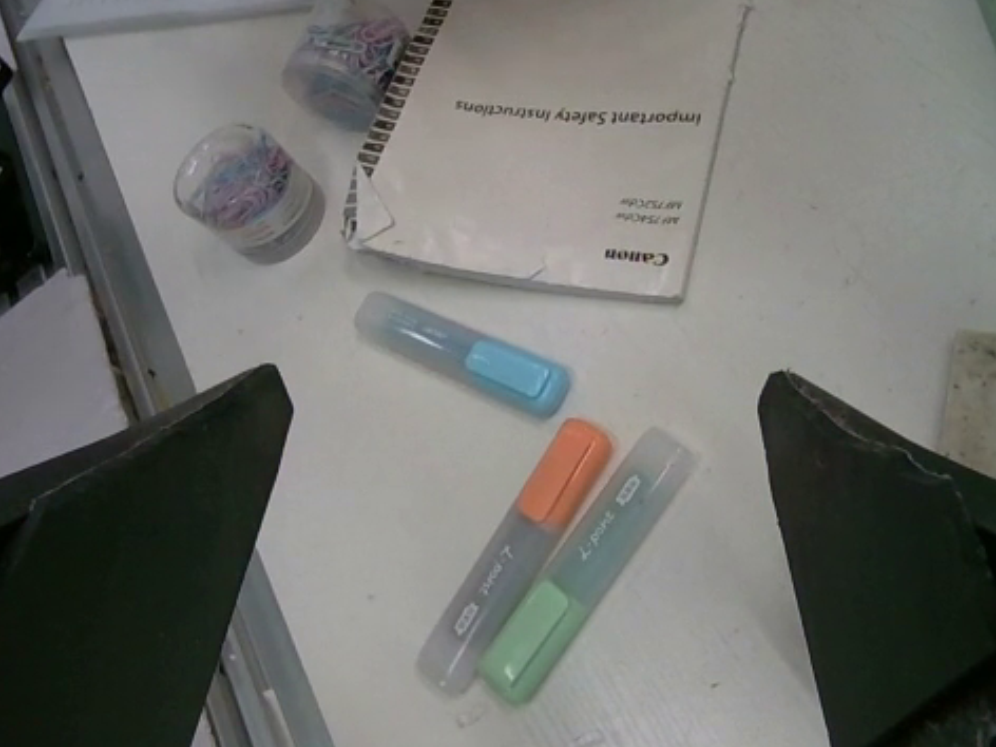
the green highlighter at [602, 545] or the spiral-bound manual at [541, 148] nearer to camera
the green highlighter
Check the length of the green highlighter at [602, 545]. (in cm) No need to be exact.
12 centimetres
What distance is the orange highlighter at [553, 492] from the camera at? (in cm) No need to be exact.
33 centimetres
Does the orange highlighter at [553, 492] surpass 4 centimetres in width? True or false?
false
